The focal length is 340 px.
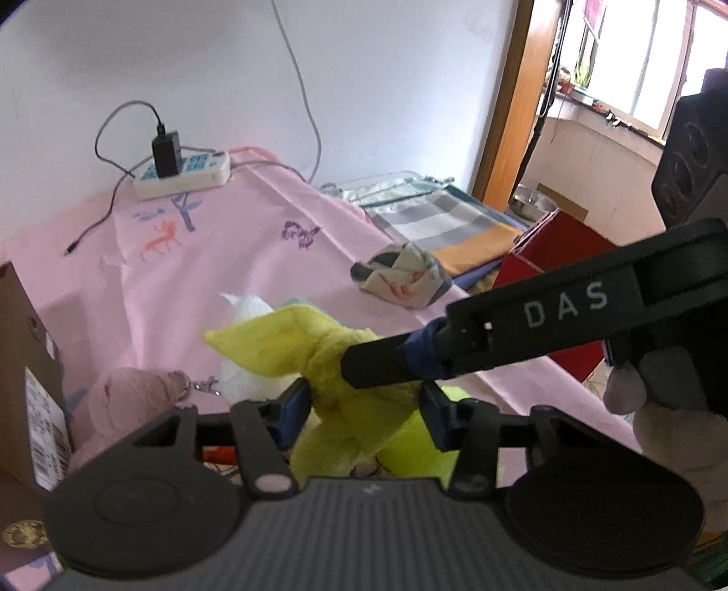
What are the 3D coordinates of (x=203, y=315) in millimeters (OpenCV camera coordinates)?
(-167, 12, 299)

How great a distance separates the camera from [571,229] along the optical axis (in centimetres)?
58.4

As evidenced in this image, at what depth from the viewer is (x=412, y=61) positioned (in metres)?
0.732

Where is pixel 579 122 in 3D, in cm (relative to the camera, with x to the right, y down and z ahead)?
(134.2, -118.1, 168.9)

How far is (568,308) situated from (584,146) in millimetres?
2389

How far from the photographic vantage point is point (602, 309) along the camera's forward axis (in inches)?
2.51

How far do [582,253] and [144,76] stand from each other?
2.901 feet

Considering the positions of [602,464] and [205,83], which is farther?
[205,83]

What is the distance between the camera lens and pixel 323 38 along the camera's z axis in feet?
1.803

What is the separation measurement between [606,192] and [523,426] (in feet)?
8.054

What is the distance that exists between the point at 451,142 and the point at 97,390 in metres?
1.184

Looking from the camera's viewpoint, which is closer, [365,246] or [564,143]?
[365,246]

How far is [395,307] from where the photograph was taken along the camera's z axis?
0.340m

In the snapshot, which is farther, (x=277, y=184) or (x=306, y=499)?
(x=277, y=184)

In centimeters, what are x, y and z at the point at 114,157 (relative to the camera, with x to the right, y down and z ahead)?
(-46.0, -25.8, 42.3)

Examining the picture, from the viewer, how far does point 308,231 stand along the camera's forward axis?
1.360 ft

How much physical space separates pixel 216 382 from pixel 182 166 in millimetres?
397

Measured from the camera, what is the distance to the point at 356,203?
0.706 meters

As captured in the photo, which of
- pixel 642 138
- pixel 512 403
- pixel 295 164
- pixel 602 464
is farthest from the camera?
pixel 642 138

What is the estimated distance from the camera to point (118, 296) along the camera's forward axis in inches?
11.45

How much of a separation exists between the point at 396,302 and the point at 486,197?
1221 millimetres

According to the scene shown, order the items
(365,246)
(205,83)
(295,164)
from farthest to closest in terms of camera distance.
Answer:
(295,164) → (205,83) → (365,246)

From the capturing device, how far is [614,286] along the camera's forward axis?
0.061 m
